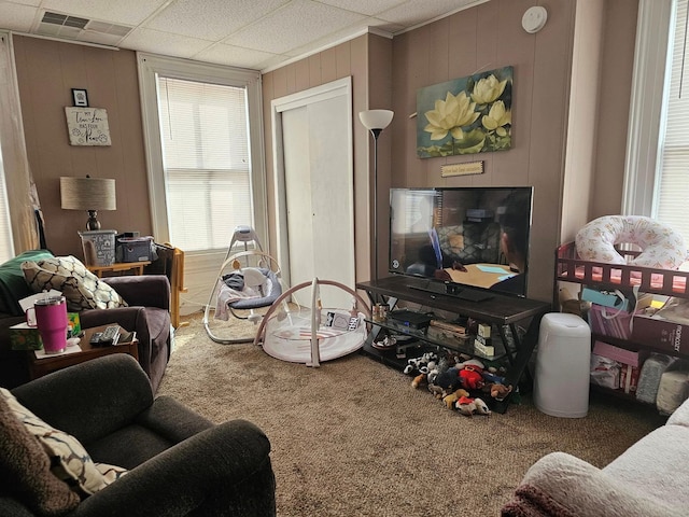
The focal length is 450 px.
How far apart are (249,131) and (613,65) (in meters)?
3.26

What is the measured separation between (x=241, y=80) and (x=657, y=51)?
11.5 feet

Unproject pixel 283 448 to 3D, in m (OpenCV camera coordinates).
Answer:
(-0.29, 0.90, 2.11)

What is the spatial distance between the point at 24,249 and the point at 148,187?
108 centimetres

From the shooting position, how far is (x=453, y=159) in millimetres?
3195

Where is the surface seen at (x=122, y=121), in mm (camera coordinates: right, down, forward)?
(-1931, -1192, 3883)

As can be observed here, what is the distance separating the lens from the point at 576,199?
2674 mm

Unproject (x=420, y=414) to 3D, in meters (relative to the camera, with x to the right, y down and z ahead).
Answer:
(0.41, 0.84, 2.40)

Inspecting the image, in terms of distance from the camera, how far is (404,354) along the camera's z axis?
10.1ft

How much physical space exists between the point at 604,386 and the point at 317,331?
1.76 metres

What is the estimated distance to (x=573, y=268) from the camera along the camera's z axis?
97.0 inches

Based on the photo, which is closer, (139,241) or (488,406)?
(488,406)

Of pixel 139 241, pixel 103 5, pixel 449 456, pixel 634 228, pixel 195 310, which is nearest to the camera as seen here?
pixel 449 456

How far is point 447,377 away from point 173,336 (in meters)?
2.20

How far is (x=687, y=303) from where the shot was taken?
220 centimetres

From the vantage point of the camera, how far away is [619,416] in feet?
7.62

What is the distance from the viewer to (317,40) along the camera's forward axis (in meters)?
3.63

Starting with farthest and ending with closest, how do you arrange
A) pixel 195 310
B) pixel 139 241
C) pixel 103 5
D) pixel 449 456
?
pixel 195 310, pixel 139 241, pixel 103 5, pixel 449 456

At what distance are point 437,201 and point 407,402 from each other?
1248mm

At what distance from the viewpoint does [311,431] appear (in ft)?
7.39

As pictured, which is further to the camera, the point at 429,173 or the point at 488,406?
the point at 429,173

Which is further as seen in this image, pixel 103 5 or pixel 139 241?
pixel 139 241

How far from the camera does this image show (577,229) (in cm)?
272
